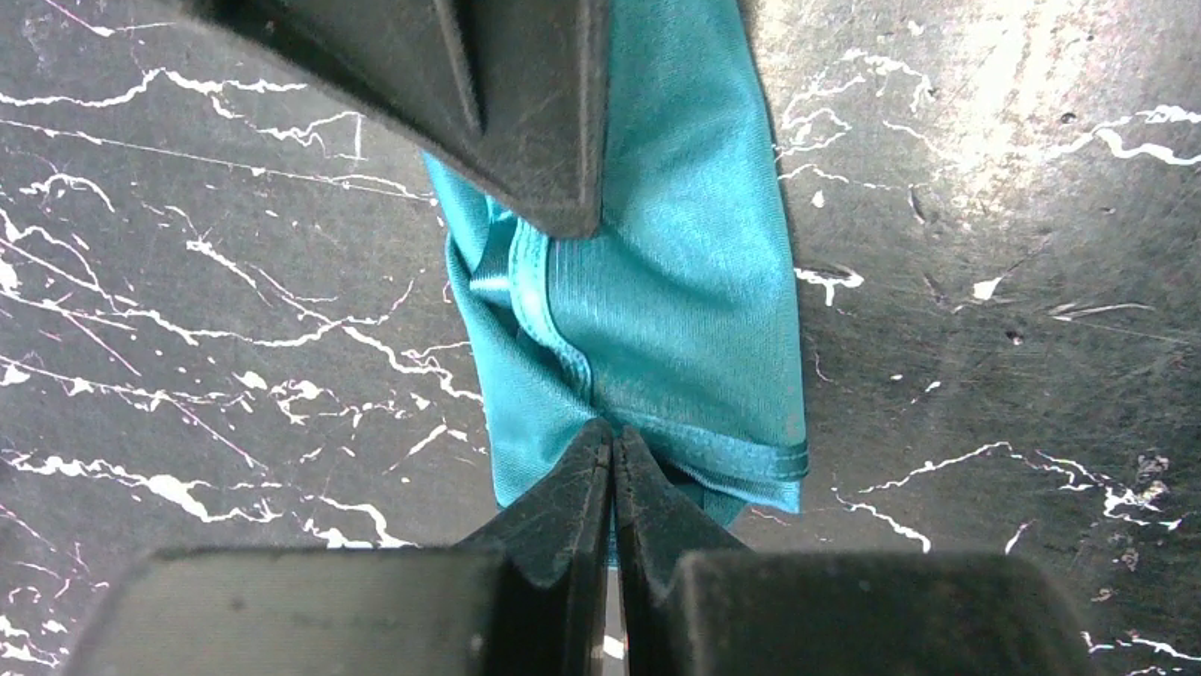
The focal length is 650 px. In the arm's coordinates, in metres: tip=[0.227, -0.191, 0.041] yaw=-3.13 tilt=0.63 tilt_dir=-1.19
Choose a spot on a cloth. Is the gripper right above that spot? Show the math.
Cloth: at (634, 324)
Going straight down, the gripper lands at: (639, 390)
Gap right in the picture ≈ 0.004 m
Gap up in the picture ≈ 0.026 m
Picture right, in the arm's axes = (cos(yaw), sin(yaw)) = (cos(-3.13), sin(-3.13)) = (-1.000, -0.012)
Picture up, in the arm's axes = (-sin(yaw), cos(yaw)) = (0.012, -1.000)
Move = gap right * picture right + gap up * picture up = 0.004 * (-1.000, -0.012) + 0.026 * (0.012, -1.000) = (-0.004, -0.026) m
Target = tip + move = (0.227, -0.191) + (-0.004, -0.026) = (0.223, -0.217) m
Length of the move = sqrt((-0.004)^2 + (-0.026)^2) = 0.026 m
Lined up (within 0.02 m)? 0.026 >= 0.02, so no
